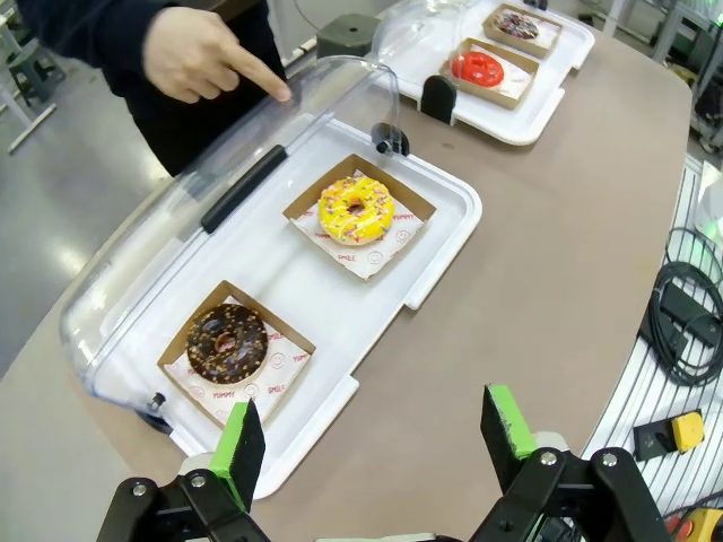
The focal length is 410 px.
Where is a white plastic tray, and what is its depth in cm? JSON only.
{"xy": [418, 61], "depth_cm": 64.5}
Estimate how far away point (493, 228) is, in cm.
50.3
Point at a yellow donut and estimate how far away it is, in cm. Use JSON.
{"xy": [357, 203], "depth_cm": 50.7}
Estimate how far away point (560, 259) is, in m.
0.480
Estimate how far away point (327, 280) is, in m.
0.482
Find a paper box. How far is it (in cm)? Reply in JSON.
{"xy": [365, 260], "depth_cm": 49.0}
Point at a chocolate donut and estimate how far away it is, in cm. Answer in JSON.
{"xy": [227, 343], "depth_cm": 42.4}
